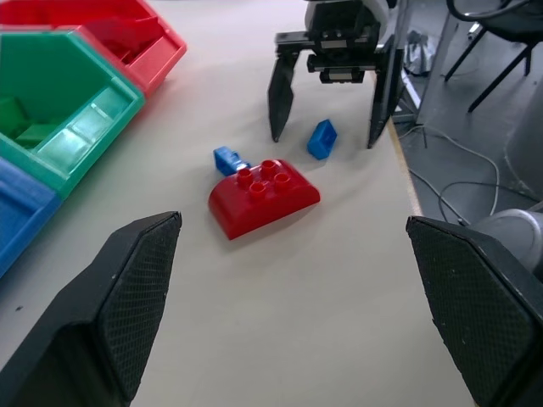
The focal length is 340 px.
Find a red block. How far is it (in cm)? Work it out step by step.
Pixel: (259, 195)
Opposite edges: (213, 214), (301, 176)
Apparent size = √((301 − 213)² + (214 − 176)²) = 96 px
Physical size ≈ 6.0 cm
Distance = focal length × physical size / apparent size = 340 × 6.0 / 96 = 21.2 cm
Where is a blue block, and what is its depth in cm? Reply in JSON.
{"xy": [321, 142], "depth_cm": 25.3}
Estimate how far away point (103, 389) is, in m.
0.061
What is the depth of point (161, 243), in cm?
8.4
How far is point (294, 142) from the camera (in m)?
0.274
